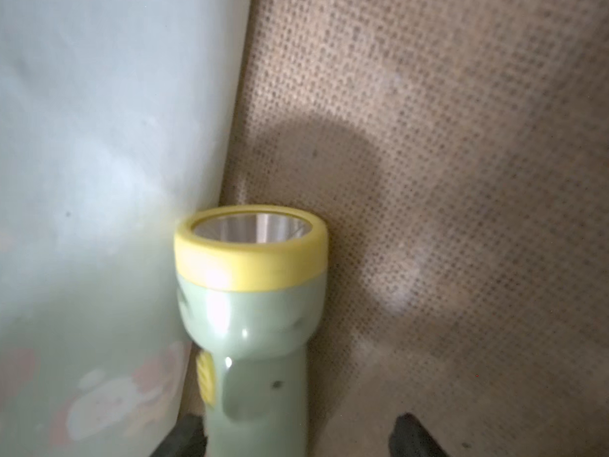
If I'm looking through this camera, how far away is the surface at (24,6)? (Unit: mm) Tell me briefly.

54 millimetres from the camera.

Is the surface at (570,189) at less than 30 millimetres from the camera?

Nope

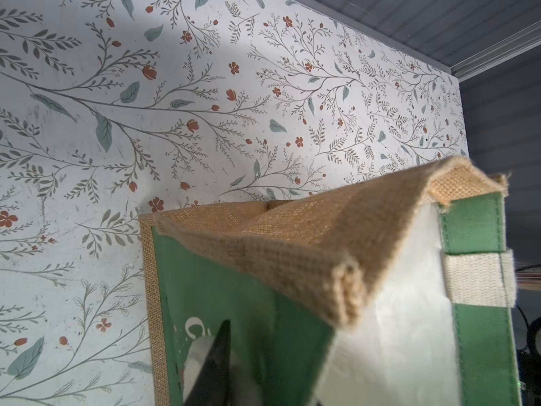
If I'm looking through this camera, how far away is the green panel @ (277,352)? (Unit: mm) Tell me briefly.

65 millimetres from the camera.

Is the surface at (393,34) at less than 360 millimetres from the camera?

Nope

